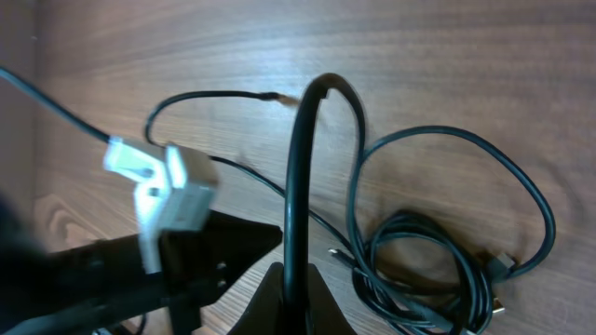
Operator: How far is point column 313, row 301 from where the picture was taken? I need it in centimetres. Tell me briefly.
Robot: The z-distance from the camera to point column 313, row 301 is 6.8 centimetres.
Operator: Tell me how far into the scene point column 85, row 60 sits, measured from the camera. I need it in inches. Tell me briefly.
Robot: The depth of point column 85, row 60 is 23.9 inches.
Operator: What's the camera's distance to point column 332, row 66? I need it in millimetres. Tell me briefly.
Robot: The depth of point column 332, row 66 is 308 millimetres.
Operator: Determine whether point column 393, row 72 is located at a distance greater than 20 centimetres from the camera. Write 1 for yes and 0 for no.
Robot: 1
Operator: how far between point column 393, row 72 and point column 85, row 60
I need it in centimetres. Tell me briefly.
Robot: The distance of point column 393, row 72 from point column 85, row 60 is about 62.7 centimetres.
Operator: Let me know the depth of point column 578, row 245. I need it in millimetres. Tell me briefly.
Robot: Point column 578, row 245 sits 210 millimetres from the camera.
